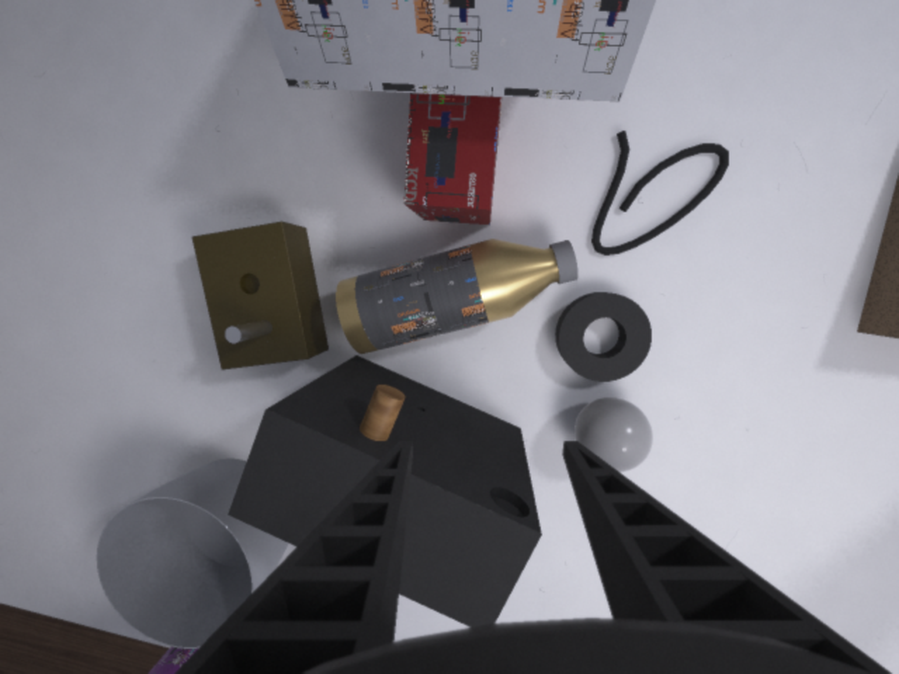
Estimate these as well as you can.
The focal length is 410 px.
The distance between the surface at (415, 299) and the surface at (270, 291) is 11.8 centimetres.
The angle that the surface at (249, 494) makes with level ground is 0°.
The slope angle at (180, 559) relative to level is 83°.
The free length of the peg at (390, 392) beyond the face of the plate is 2.7 centimetres.
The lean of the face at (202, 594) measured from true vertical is 6°.
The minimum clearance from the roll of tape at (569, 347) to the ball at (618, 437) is 1.2 centimetres.
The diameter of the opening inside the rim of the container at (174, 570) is 12.8 centimetres.
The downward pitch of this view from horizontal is 80°.
